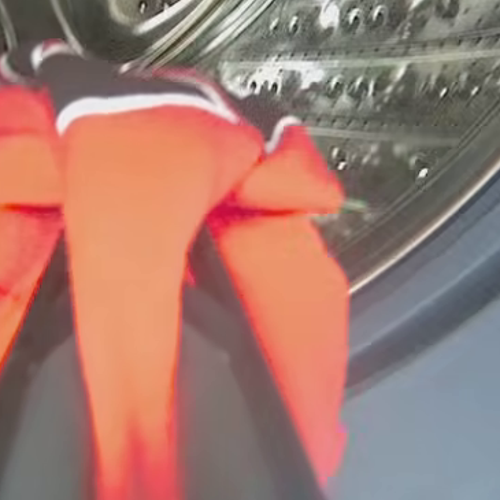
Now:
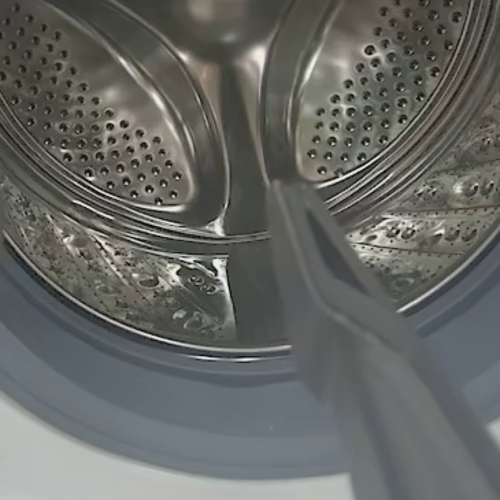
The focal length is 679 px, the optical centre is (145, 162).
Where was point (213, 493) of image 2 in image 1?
out of view
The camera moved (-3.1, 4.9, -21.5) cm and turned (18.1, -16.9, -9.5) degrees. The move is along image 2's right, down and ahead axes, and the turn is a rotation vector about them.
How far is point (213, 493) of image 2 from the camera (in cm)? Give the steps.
Same point in image 1: out of view, so can't triangulate
Depth by eye ≈ 36.6 cm
